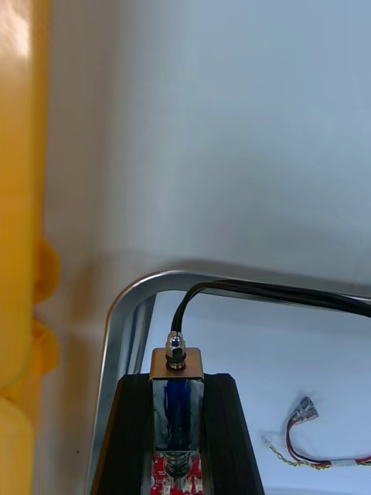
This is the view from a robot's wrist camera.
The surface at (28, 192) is 66 mm above the table.
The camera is 174 mm above the table.
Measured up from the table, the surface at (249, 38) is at 0 mm.
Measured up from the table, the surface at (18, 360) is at 68 mm.
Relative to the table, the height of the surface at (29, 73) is 66 mm.
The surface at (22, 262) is 66 mm above the table.
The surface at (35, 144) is 66 mm above the table.
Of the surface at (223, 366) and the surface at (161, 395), the surface at (223, 366) is lower.
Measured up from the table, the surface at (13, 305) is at 67 mm.
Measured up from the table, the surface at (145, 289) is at 30 mm.
